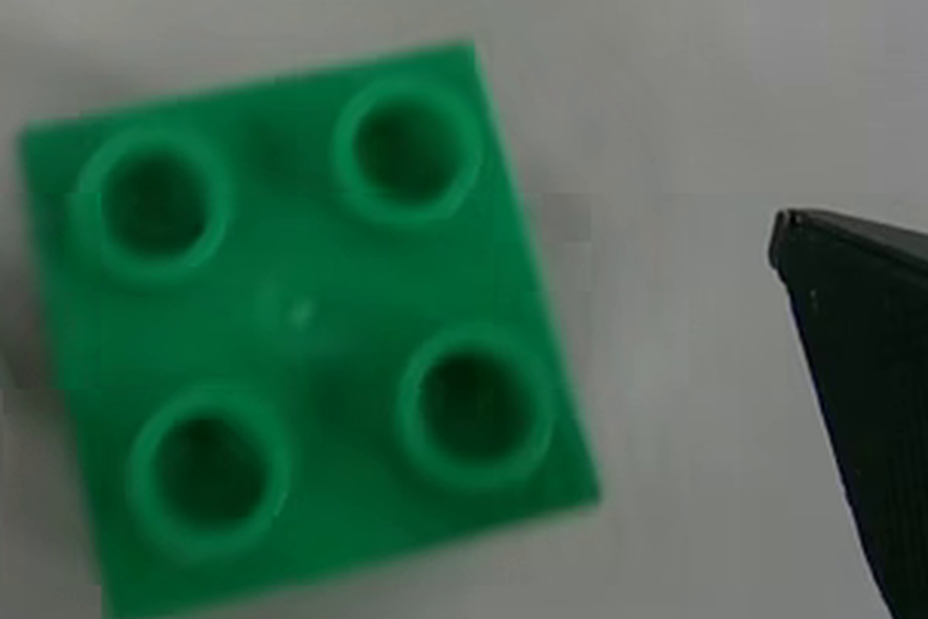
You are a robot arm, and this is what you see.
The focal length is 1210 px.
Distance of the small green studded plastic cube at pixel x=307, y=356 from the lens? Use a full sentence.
The image puts the small green studded plastic cube at pixel x=307, y=356 at a depth of 8.7 cm.
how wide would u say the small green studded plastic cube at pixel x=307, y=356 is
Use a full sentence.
The physical width of the small green studded plastic cube at pixel x=307, y=356 comes out to 3.6 cm.
